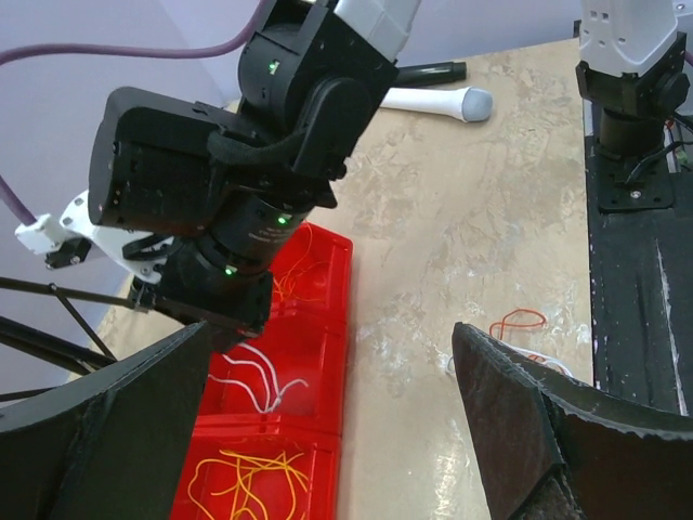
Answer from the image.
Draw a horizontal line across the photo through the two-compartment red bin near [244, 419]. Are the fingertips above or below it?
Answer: Above.
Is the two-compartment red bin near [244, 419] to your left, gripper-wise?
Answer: Yes.
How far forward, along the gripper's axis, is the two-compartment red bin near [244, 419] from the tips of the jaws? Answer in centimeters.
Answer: 7.6 cm.
